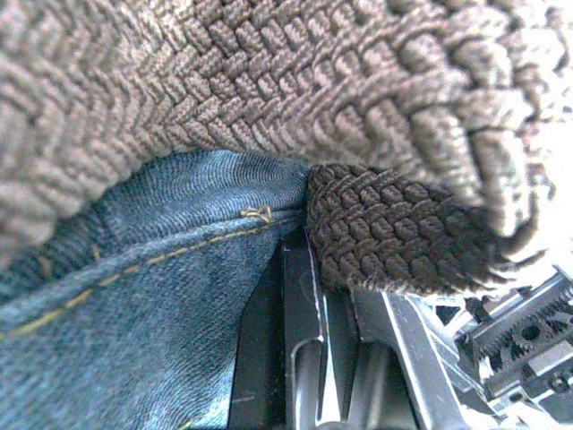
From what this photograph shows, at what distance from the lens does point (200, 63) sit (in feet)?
0.18

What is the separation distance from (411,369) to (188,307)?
0.155 ft

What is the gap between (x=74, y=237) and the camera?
0.192 feet

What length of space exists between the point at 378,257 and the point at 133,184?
0.152 feet

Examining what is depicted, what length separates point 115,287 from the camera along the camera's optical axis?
63 mm

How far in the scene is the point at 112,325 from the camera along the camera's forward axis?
0.06m

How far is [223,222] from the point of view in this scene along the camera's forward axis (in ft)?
0.26

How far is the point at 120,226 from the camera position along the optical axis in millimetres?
64

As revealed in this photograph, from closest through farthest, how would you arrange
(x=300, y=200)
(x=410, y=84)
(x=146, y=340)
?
(x=410, y=84)
(x=146, y=340)
(x=300, y=200)

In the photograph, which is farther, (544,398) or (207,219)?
(544,398)

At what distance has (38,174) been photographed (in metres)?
0.05

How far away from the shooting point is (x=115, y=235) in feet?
0.21

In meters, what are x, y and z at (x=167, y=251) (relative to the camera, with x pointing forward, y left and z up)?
(0.071, 0.023, -0.007)

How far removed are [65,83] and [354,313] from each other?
58mm

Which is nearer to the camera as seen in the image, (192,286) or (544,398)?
(192,286)

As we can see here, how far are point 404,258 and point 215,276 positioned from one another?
1.66 inches

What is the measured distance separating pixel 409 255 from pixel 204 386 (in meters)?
0.06

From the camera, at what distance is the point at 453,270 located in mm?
57

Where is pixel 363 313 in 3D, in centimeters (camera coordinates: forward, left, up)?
(6.2, -1.4, -1.7)

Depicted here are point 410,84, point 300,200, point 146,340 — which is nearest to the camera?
point 410,84

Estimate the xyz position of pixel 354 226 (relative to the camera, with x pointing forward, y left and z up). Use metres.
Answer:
(0.067, -0.013, -0.002)
